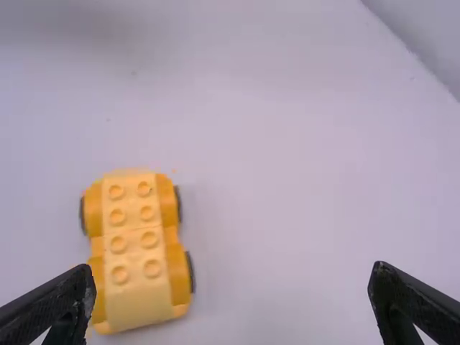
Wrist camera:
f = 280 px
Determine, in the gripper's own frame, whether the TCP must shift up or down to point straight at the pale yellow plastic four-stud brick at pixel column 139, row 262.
down
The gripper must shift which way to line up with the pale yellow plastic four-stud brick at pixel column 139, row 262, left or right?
left
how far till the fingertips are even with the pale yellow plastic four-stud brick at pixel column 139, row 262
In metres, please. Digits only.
0.042
